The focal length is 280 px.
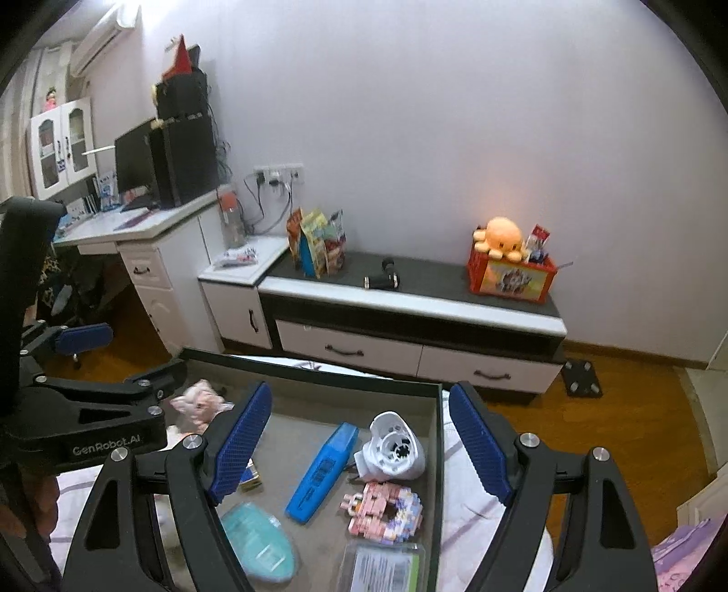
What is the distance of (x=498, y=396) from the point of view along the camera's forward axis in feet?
3.446

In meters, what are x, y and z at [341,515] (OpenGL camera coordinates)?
(-0.014, -0.170, -0.191)

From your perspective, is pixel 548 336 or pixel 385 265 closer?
pixel 548 336

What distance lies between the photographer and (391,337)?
997mm

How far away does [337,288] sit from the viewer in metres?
1.009

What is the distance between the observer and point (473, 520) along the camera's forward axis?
0.179 m

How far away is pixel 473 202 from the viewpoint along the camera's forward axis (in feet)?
3.249

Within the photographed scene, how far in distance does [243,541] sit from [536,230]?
1266 millimetres

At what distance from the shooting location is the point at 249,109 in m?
0.916

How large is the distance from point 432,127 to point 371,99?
0.253 meters

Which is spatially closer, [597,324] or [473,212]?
[473,212]

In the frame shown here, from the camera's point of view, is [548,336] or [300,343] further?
[300,343]

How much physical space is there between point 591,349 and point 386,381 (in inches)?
64.76

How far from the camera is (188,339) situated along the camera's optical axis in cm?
109.0

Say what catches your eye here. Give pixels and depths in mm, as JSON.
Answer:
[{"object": "dark-rimmed grey tray", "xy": [439, 456], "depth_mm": 189}]

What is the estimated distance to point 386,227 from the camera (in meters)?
1.146

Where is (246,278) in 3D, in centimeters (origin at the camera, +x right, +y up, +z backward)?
(-43.0, 13.0, -101.2)

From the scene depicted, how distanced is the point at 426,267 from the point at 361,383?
0.953 meters
